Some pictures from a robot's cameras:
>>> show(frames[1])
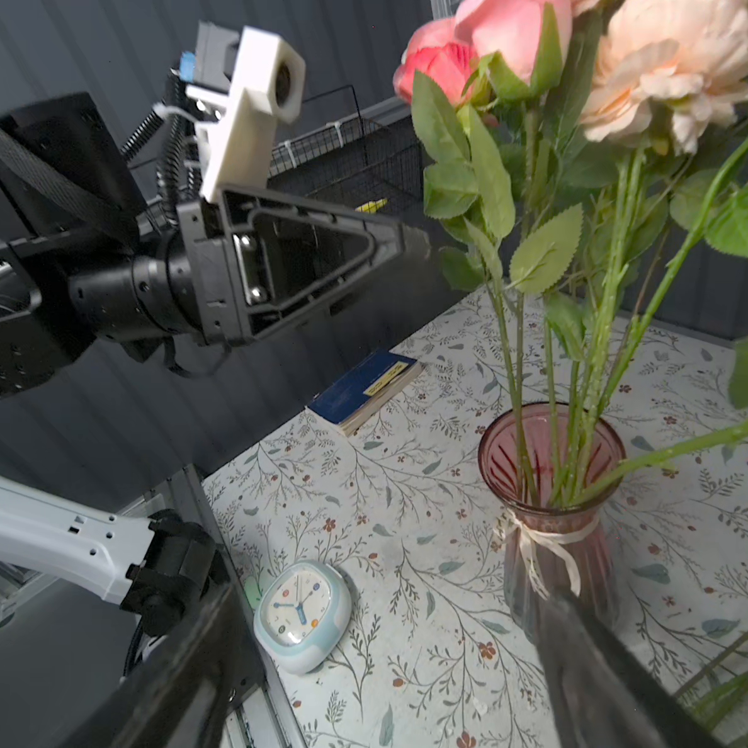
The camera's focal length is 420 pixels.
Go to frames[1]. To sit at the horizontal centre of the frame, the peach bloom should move left.
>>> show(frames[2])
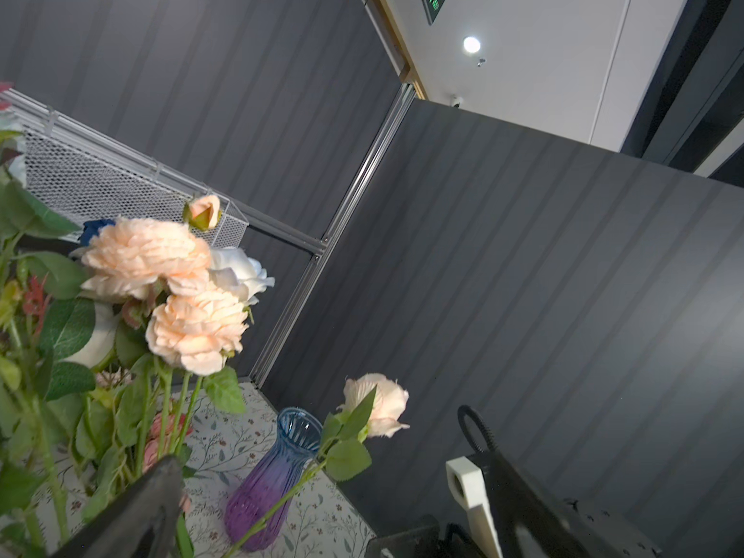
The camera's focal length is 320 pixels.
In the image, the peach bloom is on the left.
